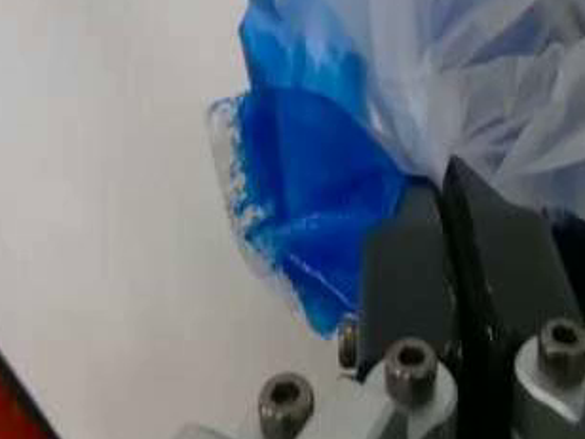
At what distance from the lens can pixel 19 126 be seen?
0.609 meters

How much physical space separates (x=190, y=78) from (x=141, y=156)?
0.095m

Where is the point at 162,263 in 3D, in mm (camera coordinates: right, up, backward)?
(-117, -30, -589)

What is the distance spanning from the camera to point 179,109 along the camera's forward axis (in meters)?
0.489

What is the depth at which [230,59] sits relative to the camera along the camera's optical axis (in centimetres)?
43.9

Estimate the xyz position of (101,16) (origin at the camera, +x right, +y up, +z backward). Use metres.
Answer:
(-0.143, 0.116, -0.486)

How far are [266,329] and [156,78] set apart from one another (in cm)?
18.7

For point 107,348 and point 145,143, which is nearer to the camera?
point 145,143

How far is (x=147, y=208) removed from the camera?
0.564 m

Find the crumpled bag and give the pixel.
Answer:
(534,56)

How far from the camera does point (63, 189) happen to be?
0.618 meters

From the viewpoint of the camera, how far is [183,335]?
0.626 metres

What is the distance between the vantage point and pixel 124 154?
548 millimetres

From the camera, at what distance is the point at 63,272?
68.8 cm

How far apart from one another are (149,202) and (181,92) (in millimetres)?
109

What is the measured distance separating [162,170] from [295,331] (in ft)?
0.498
